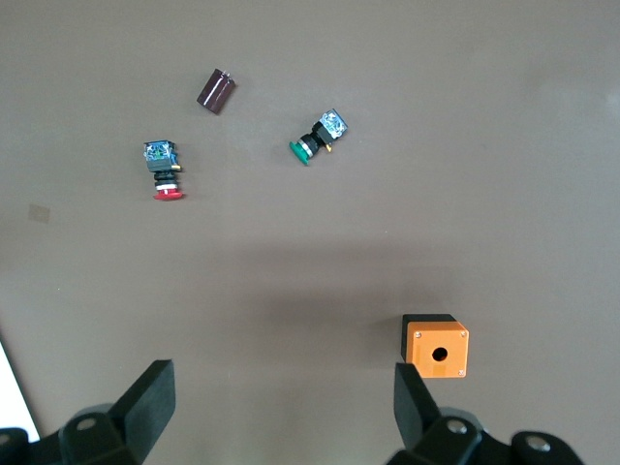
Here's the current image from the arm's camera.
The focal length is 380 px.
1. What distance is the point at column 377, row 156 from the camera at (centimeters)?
53.8 cm
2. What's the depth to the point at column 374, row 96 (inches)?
20.6 in
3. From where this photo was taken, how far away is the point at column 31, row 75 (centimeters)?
51.6 cm
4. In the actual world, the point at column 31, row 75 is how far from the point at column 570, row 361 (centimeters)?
90.9 cm
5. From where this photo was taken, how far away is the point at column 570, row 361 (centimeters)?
59.1 cm
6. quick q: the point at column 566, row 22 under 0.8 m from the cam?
Yep
